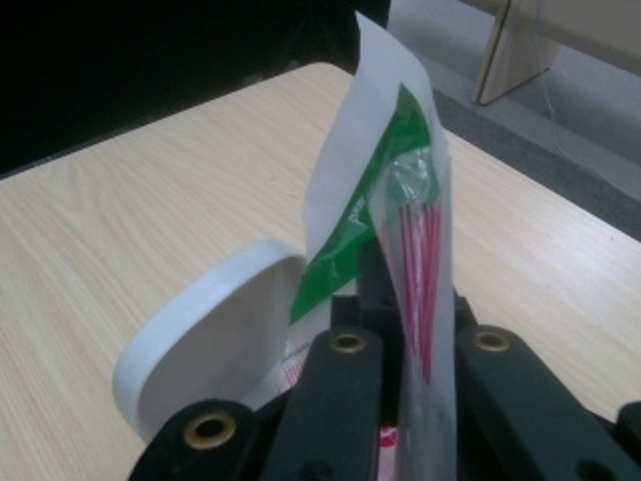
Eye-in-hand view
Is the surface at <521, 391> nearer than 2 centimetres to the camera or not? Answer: Nope.
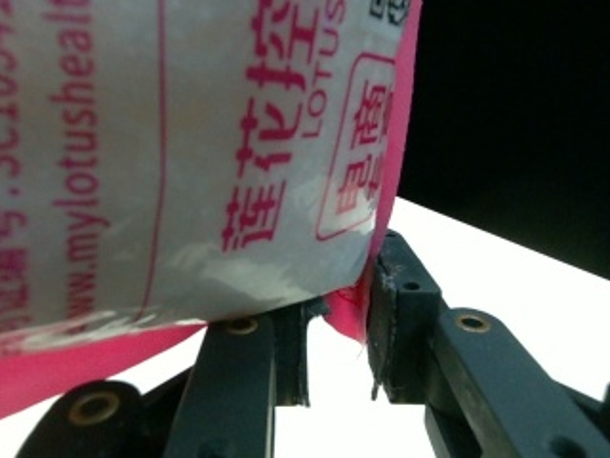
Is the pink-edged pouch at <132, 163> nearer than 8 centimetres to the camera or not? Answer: Yep.
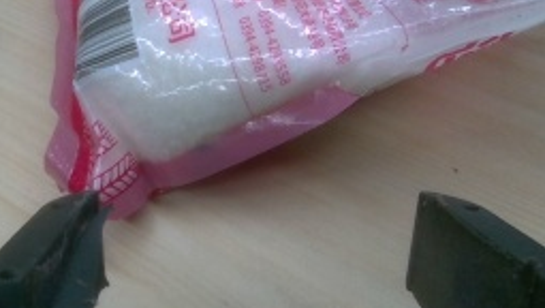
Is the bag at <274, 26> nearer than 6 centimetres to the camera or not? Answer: Nope.
